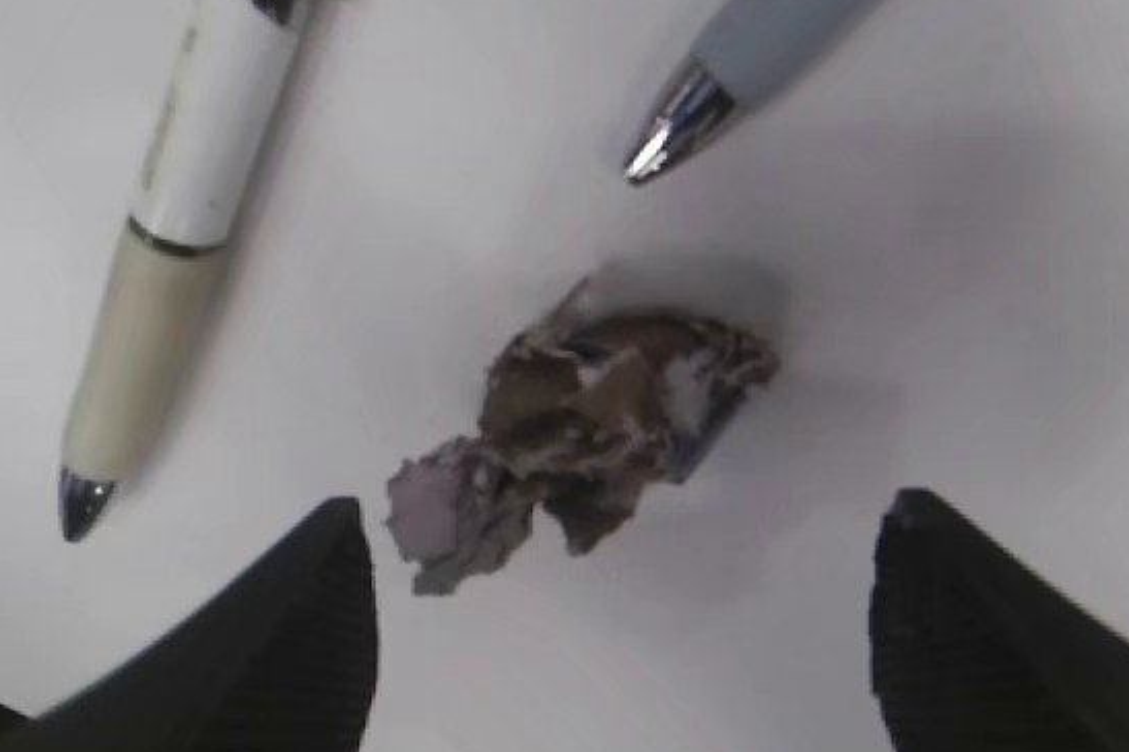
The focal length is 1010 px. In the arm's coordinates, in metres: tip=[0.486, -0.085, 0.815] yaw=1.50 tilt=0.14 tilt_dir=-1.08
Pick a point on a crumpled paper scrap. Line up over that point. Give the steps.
Crumpled paper scrap: pixel (585, 422)
Going straight down, the gripper lands at: (620, 505)
Error right in the picture ≈ -0.005 m
Error up in the picture ≈ 0.011 m
Picture right, in the arm's axes = (cos(yaw), sin(yaw)) = (cos(1.50), sin(1.50)) = (0.071, 0.997)
Picture up, in the arm's axes = (-sin(yaw), cos(yaw)) = (-0.997, 0.071)
Move = error right × picture right + error up × picture up = -0.005 × (0.071, 0.997) + 0.011 × (-0.997, 0.071) = (-0.011, -0.004) m
Goal = tip + move = (0.486, -0.085) + (-0.011, -0.004) = (0.475, -0.089) m
Distance to move = √((-0.011)² + (-0.004)²) = 0.012 m
Lined up already (within 0.02 m)? 0.012 < 0.02, so yes
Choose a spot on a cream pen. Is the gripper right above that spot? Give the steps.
Cream pen: pixel (201, 164)
Going straight down, the gripper lands at: (620, 505)
Error right in the picture ≈ -0.051 m
Error up in the picture ≈ 0.038 m
Picture right, in the arm's axes = (cos(yaw), sin(yaw)) = (cos(1.50), sin(1.50)) = (0.071, 0.997)
Picture up, in the arm's axes = (-sin(yaw), cos(yaw)) = (-0.997, 0.071)
Move = error right × picture right + error up × picture up = -0.051 × (0.071, 0.997) + 0.038 × (-0.997, 0.071) = (-0.042, -0.048) m
Goal = tip + move = (0.486, -0.085) + (-0.042, -0.048) = (0.444, -0.133) m
Distance to move = √((-0.042)² + (-0.048)²) = 0.064 m
Lined up (within 0.02 m)? 0.064 ≥ 0.02, so no
